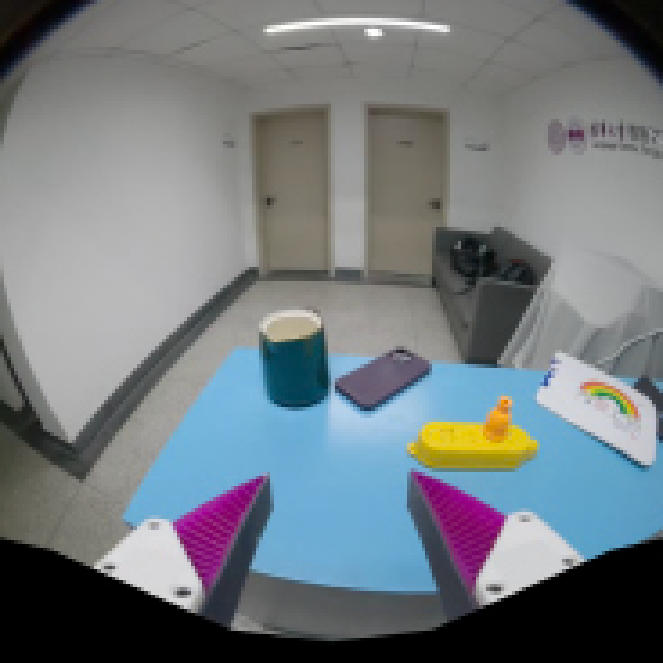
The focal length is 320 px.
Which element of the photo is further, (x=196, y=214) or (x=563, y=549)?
(x=196, y=214)

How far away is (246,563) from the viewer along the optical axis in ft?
0.31

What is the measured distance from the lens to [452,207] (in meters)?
3.18

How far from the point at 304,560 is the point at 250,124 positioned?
3.98 meters

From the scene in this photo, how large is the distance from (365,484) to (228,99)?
3836 mm

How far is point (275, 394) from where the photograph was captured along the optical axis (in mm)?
449

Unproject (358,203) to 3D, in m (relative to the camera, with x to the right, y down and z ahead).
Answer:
(0.301, -1.448, 3.348)

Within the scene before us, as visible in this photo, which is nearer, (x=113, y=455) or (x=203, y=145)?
(x=113, y=455)

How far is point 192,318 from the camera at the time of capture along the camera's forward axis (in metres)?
2.63

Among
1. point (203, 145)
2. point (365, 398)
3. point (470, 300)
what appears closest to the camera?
point (365, 398)

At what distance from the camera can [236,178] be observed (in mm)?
3266

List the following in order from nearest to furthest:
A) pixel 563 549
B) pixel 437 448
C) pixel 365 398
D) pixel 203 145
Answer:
1. pixel 563 549
2. pixel 437 448
3. pixel 365 398
4. pixel 203 145

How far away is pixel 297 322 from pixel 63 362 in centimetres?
161.0

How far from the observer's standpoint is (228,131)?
2850 millimetres

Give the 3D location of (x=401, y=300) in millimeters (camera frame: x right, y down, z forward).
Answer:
(702, -314, 3105)

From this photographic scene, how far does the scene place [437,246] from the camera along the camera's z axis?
322.2 centimetres

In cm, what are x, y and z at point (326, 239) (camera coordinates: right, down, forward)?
(-6.5, -111.2, 369.8)

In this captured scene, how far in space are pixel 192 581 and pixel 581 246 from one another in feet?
7.88

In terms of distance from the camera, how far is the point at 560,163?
5.436 ft

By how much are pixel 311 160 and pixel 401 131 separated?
1.09m

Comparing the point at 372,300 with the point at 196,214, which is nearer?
the point at 196,214

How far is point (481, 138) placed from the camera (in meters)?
2.74

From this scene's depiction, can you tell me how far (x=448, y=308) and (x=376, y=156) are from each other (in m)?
1.93
